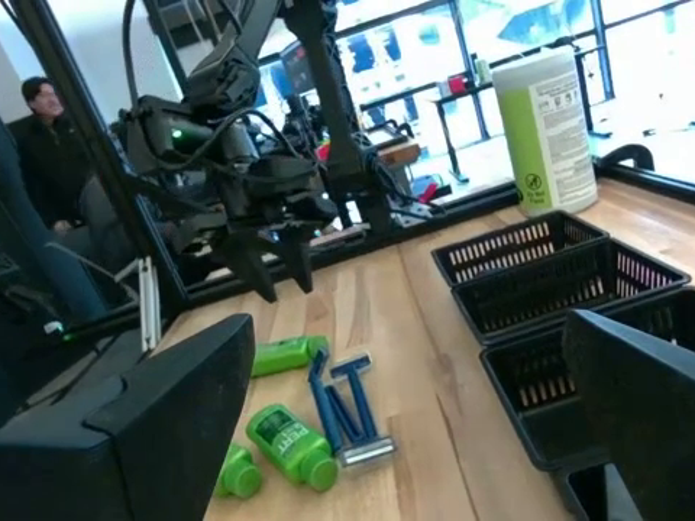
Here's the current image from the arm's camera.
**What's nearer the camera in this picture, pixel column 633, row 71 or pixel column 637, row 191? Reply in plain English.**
Pixel column 637, row 191, it seems.

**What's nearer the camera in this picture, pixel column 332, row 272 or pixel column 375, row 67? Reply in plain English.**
Pixel column 332, row 272, it seems.

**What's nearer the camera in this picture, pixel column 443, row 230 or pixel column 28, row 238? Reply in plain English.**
Pixel column 443, row 230, it seems.

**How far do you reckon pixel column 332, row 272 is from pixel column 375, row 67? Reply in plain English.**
Around 386.8 cm.

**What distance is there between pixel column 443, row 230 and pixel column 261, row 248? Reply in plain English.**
They're about 34.6 cm apart.

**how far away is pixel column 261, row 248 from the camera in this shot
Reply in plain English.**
About 50.3 cm from the camera.

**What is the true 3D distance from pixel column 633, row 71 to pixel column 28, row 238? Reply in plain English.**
About 462.2 cm, straight-line.

